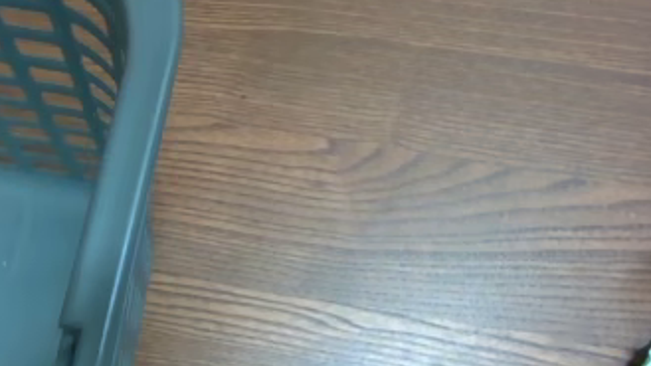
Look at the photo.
Query: At what distance from the camera does the surface at [84, 62] appear?
Result: The depth is 299 mm.
Query: What distance is the surface at [206, 26] from the camera at?
Result: Maybe 516 mm.
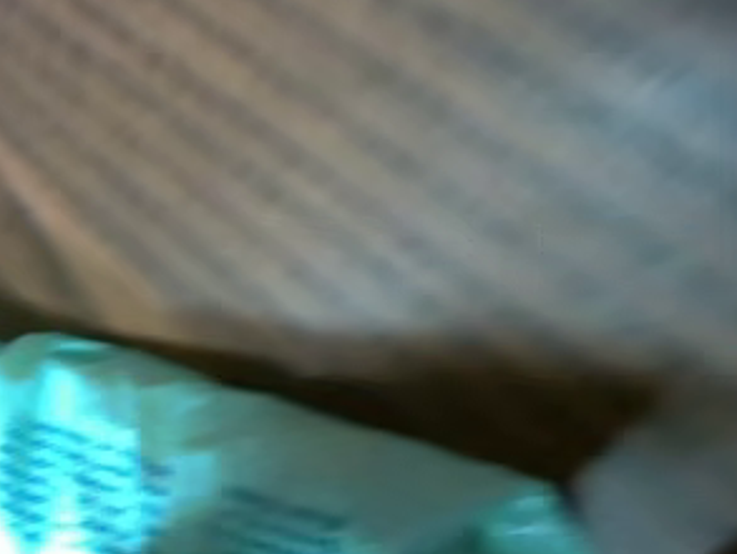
Query: At what distance from the camera does the surface at [363, 117] appear?
Result: The depth is 98 mm.
Query: What distance is the surface at [735, 499] from the camera at?
Result: Maybe 87 mm.
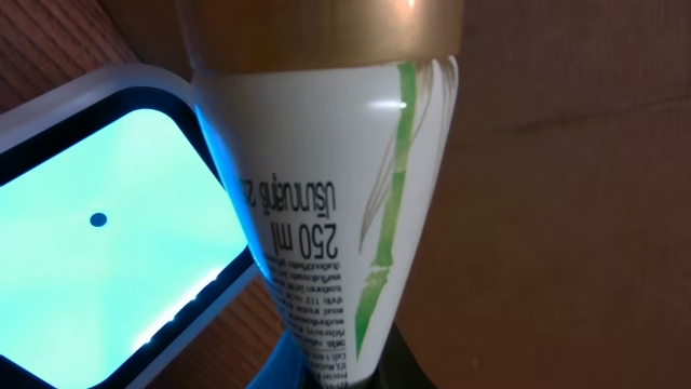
Query: At what distance from the camera does the surface at [460, 155] appear?
Result: The depth is 166 mm.
Query: What distance is the surface at [335, 173] from the camera at?
Result: Maybe 56 mm.
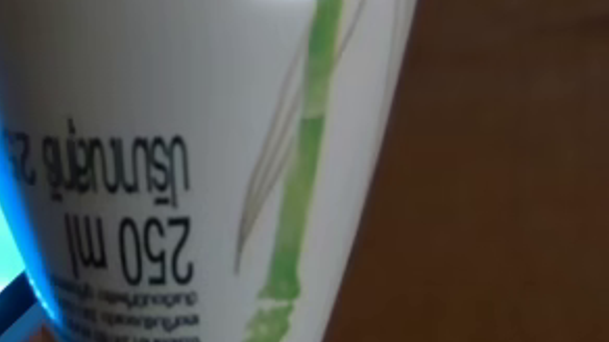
Query: At what distance from the camera does the surface at [17, 90] appear?
Result: The depth is 55 mm.
Query: What distance is the surface at [455, 90] from the camera at?
Result: Maybe 174 mm.
